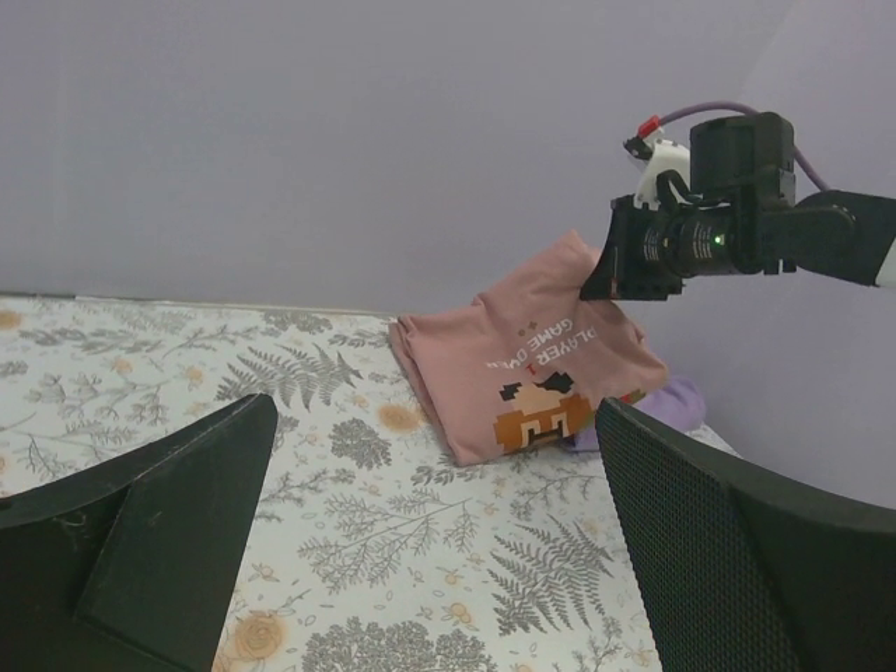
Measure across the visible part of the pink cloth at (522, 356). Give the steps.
True size ≈ 22.9 cm
Edge pixels: (425, 408), (617, 307)
Size in pixels = √((617 − 425)² + (408 − 307)²) = 217 px
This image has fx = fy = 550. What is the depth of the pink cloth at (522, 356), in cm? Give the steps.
Depth = focal length × true size ÷ size in pixels = 550 × 22.9 ÷ 217 = 58.0 cm
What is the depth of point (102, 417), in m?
0.415
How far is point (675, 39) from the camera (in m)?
0.687
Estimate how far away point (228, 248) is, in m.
0.581
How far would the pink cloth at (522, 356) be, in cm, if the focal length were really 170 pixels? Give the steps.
Depth = focal length × true size ÷ size in pixels = 170 × 22.9 ÷ 217 = 17.9 cm
